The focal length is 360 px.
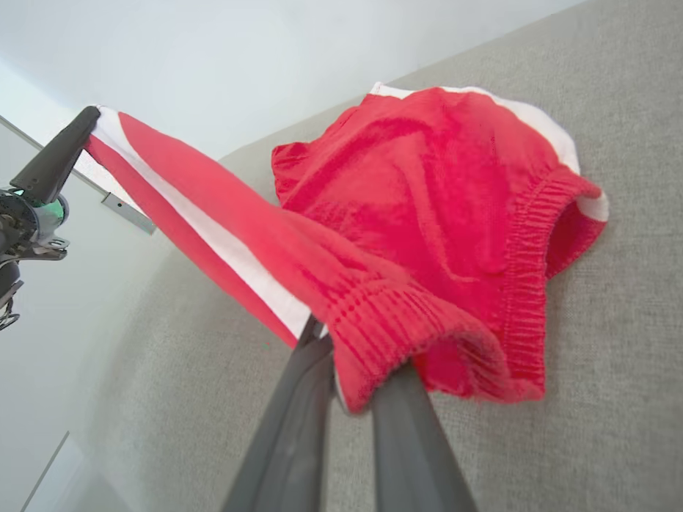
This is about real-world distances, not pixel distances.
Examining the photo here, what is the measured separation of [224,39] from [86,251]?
0.79 metres

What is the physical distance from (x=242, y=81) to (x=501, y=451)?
29.31 inches

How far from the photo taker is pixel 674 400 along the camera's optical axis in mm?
110

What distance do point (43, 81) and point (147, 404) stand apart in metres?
1.01

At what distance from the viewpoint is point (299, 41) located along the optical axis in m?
0.59

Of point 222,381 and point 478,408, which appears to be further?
point 222,381

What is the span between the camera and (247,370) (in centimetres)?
27.3

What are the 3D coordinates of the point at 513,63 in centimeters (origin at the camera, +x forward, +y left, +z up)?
(31.5, -15.2, 17.0)

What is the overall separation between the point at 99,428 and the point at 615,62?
579 mm

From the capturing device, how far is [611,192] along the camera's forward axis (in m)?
0.17

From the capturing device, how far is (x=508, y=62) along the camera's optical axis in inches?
12.67

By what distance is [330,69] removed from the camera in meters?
0.61

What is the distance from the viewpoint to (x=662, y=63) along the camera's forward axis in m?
0.20

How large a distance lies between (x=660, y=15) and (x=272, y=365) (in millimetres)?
373

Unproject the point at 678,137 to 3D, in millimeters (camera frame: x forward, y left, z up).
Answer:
(164, -166, 59)

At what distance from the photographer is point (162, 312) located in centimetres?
46.8

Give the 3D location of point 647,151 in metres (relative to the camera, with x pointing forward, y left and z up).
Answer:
(0.171, -0.154, 0.053)

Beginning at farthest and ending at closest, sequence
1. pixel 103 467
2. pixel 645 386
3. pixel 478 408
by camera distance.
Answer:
pixel 103 467 → pixel 478 408 → pixel 645 386

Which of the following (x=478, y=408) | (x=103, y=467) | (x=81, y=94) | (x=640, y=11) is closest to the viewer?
(x=478, y=408)

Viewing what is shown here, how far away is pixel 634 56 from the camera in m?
0.22

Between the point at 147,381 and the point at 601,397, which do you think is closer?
the point at 601,397

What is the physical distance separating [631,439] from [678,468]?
0.048ft

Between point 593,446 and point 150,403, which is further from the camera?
point 150,403
